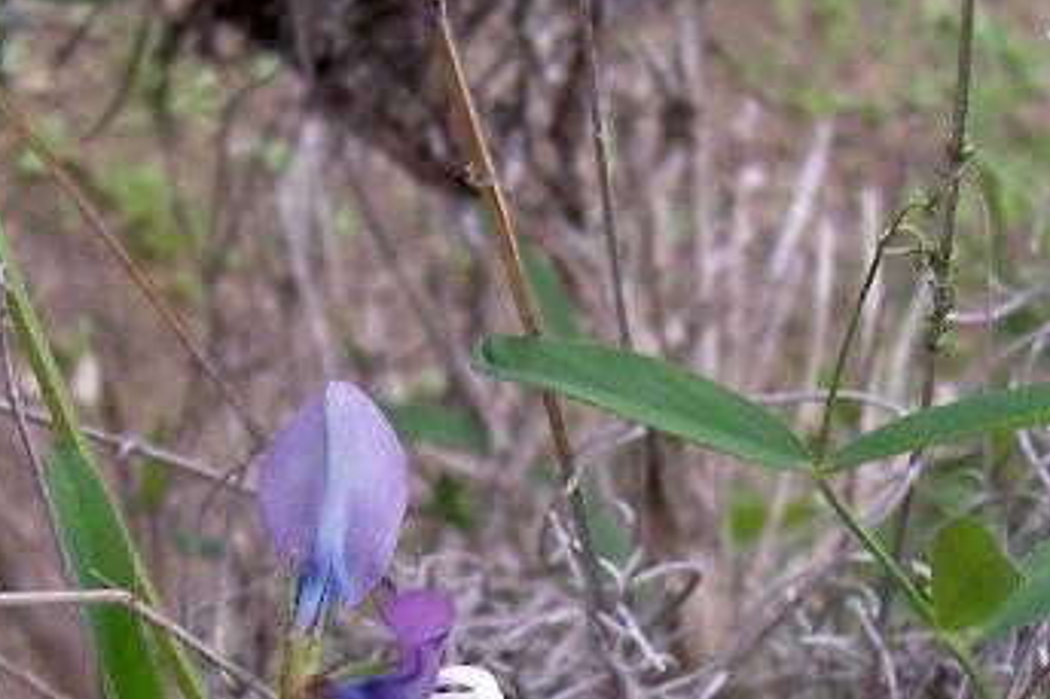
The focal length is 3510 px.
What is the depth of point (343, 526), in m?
0.197
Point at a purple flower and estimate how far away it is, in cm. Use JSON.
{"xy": [334, 502], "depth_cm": 19.7}
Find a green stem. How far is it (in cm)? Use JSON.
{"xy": [77, 438], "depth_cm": 19.5}
